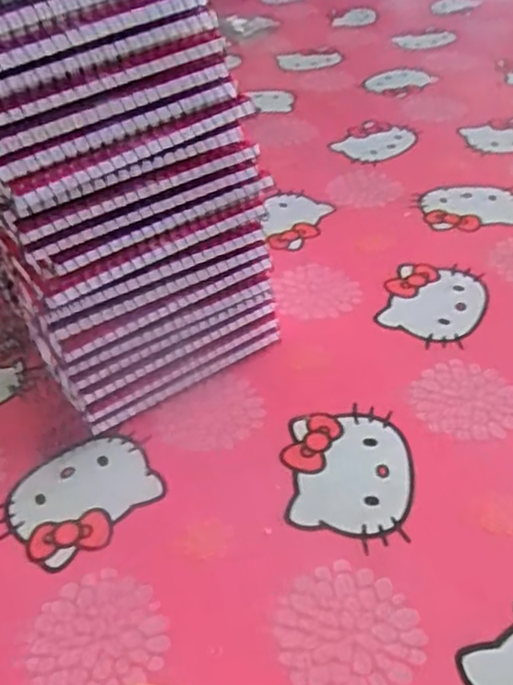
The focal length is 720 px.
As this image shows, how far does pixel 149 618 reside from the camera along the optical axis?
0.334 meters

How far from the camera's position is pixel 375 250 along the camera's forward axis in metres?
0.544

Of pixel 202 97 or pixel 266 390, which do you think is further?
pixel 266 390

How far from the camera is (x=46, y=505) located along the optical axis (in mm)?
394

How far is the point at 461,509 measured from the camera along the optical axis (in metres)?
0.352

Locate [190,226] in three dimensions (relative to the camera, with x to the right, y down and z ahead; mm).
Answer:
(-35, -62, 391)

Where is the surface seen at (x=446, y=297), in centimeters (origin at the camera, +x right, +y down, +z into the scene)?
(13.1, -3.1, 48.6)

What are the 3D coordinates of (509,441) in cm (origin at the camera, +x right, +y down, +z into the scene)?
(13.9, 5.4, 38.2)

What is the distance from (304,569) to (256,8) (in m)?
0.949

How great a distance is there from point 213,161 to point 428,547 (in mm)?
226

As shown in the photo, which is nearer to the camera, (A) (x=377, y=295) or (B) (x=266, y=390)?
(B) (x=266, y=390)

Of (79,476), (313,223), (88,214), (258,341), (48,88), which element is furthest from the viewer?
(313,223)

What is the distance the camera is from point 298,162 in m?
0.667

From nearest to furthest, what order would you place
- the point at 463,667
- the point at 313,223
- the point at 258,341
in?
the point at 463,667 < the point at 258,341 < the point at 313,223

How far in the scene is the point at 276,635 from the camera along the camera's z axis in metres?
0.318

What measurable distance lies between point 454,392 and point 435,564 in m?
0.119

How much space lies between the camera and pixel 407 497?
365 millimetres

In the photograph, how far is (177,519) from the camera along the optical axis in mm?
375

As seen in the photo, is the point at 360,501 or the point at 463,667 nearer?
the point at 463,667

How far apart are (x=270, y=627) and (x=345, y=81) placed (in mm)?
661

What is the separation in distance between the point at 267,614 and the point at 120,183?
8.55 inches

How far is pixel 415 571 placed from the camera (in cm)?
33.1

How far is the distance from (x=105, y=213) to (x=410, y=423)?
20.1 centimetres
